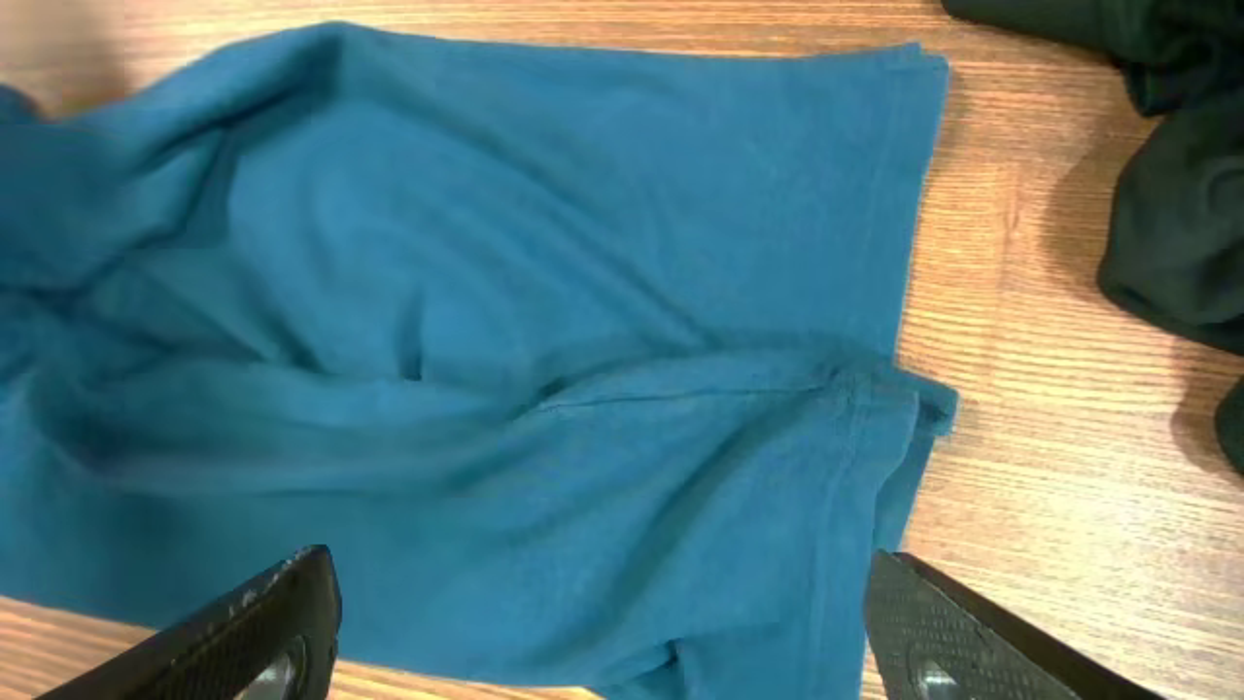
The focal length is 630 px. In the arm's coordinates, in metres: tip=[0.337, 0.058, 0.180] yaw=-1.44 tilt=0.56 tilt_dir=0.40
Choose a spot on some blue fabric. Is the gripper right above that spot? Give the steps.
Blue fabric: at (451, 294)
Going straight down, the gripper lands at: (684, 475)
Gap right in the picture: about -0.113 m
Gap up in the picture: about 0.082 m
Picture right, in the arm's axes = (cos(yaw), sin(yaw)) = (cos(-1.44), sin(-1.44)) = (0.130, -0.991)
Picture up, in the arm's axes = (-sin(yaw), cos(yaw)) = (0.991, 0.130)
Move = gap right * picture right + gap up * picture up = -0.113 * (0.130, -0.991) + 0.082 * (0.991, 0.130) = (0.067, 0.123) m
New position = tip + move = (0.337, 0.058) + (0.067, 0.123) = (0.404, 0.181) m
Distance to move = sqrt(0.067^2 + 0.123^2) = 0.140 m
Lined up (within 0.02 m)? 0.140 >= 0.02, so no
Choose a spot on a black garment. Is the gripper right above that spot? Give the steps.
Black garment: at (1173, 39)
Going straight down, the gripper lands at: (684, 475)
Gap right in the picture: about 0.186 m
Gap up in the picture: about 0.168 m
Picture right, in the arm's axes = (cos(yaw), sin(yaw)) = (cos(-1.44), sin(-1.44)) = (0.130, -0.991)
Picture up, in the arm's axes = (-sin(yaw), cos(yaw)) = (0.991, 0.130)
Move = gap right * picture right + gap up * picture up = 0.186 * (0.130, -0.991) + 0.168 * (0.991, 0.130) = (0.191, -0.162) m
New position = tip + move = (0.337, 0.058) + (0.191, -0.162) = (0.528, -0.104) m
Distance to move = sqrt(0.191^2 + (-0.162)^2) = 0.250 m
Lined up (within 0.02 m)? 0.250 >= 0.02, so no
